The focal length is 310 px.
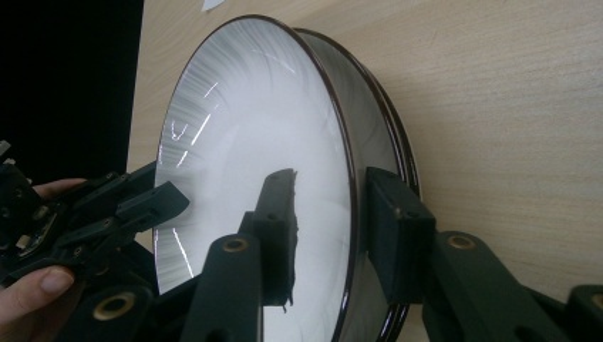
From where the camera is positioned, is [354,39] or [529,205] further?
[354,39]

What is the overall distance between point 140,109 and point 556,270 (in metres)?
0.512

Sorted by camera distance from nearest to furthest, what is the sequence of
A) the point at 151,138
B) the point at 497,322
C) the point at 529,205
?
the point at 497,322
the point at 529,205
the point at 151,138

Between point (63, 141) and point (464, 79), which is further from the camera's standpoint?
point (63, 141)

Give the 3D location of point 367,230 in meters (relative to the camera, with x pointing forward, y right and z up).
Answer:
(0.089, 0.019, -0.017)

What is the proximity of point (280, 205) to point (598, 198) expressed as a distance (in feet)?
0.317

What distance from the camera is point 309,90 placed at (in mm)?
150

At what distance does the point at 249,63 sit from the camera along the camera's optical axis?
0.570ft

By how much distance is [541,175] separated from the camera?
0.104m

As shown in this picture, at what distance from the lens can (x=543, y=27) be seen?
10.6 cm

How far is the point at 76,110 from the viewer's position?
1.006m

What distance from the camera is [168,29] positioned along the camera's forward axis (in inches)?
15.77

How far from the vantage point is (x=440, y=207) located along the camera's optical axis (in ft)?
0.424

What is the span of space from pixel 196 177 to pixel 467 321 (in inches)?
7.72

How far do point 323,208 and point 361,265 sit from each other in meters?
0.064

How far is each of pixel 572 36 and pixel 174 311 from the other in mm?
140

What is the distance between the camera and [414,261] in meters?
0.073

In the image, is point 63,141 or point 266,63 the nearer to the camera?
point 266,63

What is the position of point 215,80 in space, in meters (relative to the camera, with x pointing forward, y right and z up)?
(0.193, -0.053, 0.056)

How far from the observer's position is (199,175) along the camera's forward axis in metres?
0.218

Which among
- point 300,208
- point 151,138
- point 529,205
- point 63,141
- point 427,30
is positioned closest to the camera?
point 529,205

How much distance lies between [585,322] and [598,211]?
6.1 cm

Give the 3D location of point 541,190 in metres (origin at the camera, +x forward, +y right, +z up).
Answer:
(0.104, 0.082, -0.007)
